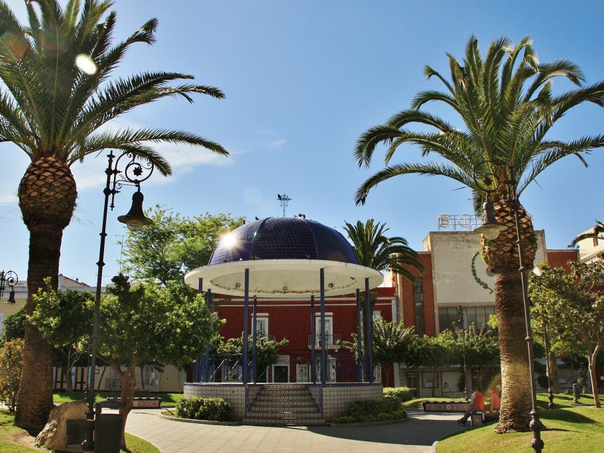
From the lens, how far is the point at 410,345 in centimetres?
3494

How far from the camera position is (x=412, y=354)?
3494 cm

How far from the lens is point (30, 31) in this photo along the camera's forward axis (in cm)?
1496

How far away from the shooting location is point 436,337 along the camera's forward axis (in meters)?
41.9

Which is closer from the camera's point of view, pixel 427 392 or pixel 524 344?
pixel 524 344

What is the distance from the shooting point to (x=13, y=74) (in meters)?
14.0

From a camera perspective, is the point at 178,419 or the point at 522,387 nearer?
the point at 522,387

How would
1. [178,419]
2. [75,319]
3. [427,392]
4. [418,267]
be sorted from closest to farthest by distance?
[75,319]
[178,419]
[418,267]
[427,392]

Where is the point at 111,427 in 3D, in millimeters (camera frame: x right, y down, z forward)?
(-3442, 3621, 10083)

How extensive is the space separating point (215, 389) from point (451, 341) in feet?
69.4

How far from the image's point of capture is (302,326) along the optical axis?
4026 centimetres

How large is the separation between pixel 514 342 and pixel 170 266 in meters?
25.4

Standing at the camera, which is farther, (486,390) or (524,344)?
(486,390)

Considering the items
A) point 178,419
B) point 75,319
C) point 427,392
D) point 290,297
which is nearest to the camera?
point 75,319

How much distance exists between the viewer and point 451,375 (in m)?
40.5

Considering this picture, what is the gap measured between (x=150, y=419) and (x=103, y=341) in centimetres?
847

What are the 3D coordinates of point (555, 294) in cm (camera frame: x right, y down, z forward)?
(970, 261, 2176)

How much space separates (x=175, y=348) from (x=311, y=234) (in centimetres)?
885

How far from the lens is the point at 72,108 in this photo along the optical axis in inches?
572

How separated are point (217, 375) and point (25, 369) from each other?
951 inches

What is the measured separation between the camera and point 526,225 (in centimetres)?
1486

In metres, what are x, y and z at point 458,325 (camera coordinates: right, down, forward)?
(11.65, 7.36, 42.27)

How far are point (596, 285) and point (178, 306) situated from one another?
61.4 ft
